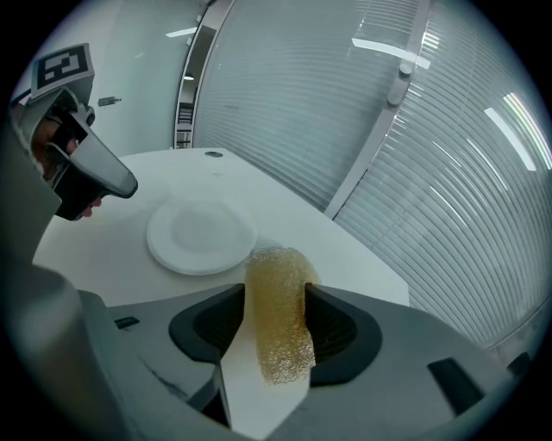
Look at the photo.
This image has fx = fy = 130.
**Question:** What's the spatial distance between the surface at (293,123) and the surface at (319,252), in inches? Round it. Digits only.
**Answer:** 16

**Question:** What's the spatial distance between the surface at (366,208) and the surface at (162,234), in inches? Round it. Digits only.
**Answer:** 17

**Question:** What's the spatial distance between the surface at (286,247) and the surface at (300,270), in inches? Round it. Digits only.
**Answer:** 4

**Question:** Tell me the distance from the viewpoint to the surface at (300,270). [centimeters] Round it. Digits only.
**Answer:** 10

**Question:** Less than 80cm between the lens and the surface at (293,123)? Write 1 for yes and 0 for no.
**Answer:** 1

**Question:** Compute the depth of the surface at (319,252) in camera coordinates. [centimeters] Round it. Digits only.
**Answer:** 21

